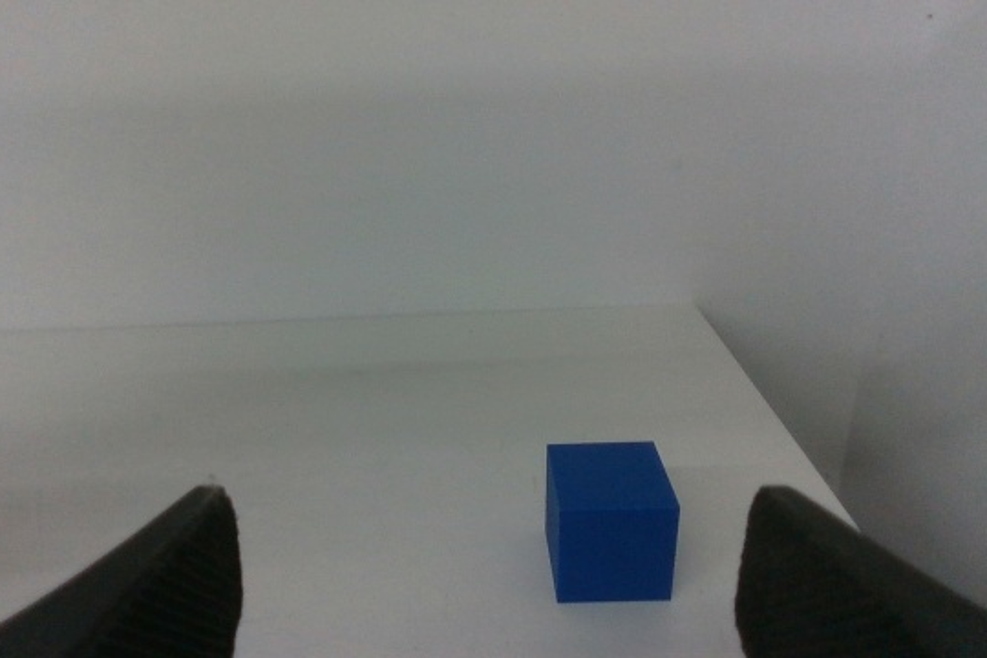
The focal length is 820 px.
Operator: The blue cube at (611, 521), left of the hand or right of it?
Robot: right
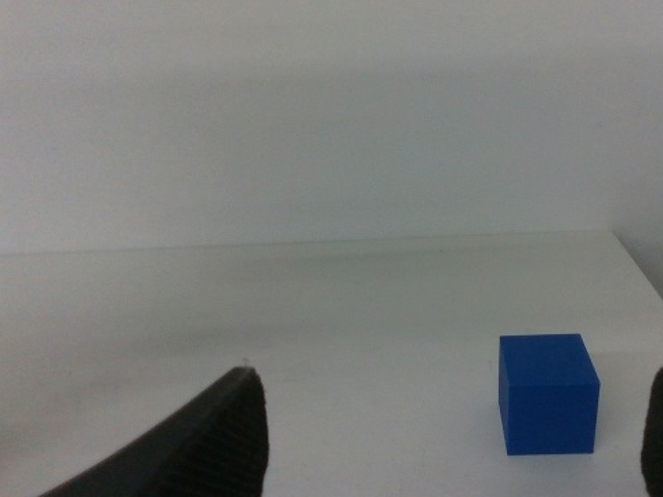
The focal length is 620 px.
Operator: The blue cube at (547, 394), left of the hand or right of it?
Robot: right
